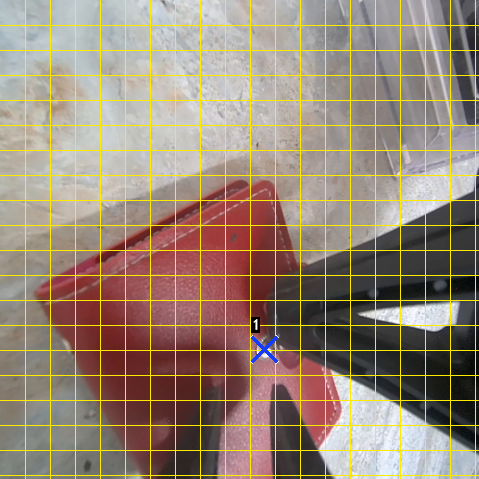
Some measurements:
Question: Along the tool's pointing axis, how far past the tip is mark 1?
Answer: 2.2 cm

